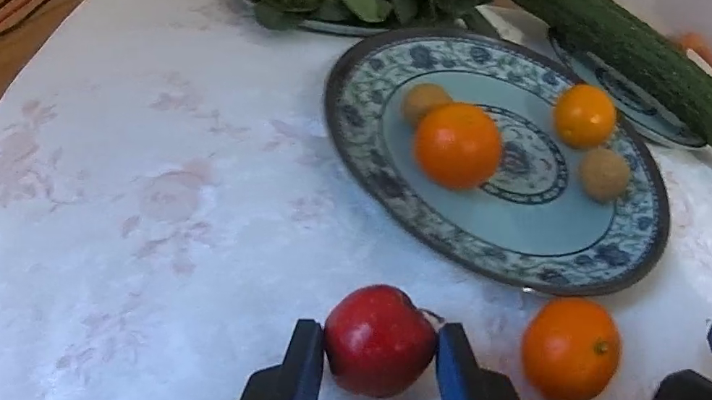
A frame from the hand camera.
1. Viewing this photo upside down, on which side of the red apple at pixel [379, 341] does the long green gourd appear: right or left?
Left
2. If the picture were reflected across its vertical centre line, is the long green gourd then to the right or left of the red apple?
Left
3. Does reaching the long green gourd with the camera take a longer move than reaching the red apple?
Yes
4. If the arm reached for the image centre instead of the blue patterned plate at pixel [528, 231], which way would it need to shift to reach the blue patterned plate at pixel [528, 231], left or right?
Right
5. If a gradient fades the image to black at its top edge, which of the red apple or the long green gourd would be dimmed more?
The long green gourd
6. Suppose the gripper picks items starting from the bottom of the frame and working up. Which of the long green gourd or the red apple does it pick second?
The long green gourd
